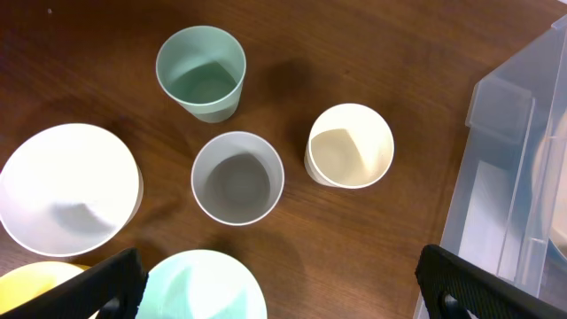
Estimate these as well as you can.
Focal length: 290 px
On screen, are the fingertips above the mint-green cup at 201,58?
No.
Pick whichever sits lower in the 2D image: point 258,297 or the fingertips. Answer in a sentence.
In the 2D image, point 258,297 appears lower than the fingertips.
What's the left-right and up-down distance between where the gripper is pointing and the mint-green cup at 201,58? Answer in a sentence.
Shift 85 mm left and 37 mm up.
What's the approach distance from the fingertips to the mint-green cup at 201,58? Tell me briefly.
Roughly 242 mm ahead of the tips.
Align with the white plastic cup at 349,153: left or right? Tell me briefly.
Right.
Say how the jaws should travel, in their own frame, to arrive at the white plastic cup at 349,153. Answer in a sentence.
It's 75 mm right, 67 mm down and 230 mm forward.
